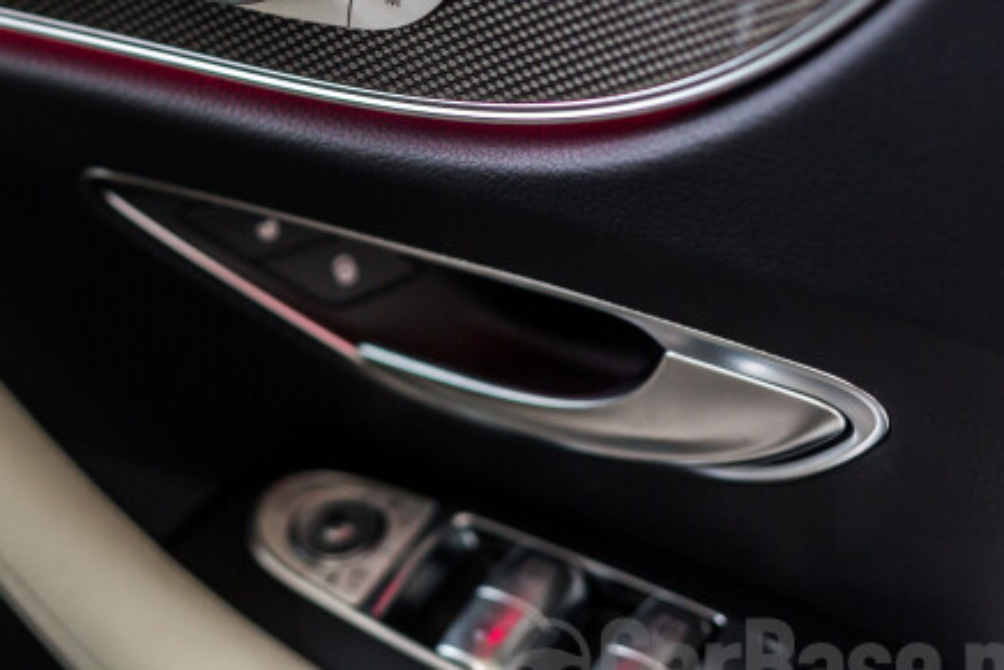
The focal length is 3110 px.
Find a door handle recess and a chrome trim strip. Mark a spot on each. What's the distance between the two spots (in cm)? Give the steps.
Door handle recess: at (514, 344), depth ≈ 85.0 cm
Chrome trim strip: at (238, 70), depth ≈ 80.4 cm
Offset across the image ≈ 10.7 cm
Depth offset = 85.0 − 80.4 = 4.6 cm
Straight-line distance = √(offset across the image² + depth offset²) = √(10.7² + 4.6²) = 11.6 cm
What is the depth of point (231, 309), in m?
0.879
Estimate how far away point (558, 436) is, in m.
0.847
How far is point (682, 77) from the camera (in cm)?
74.7
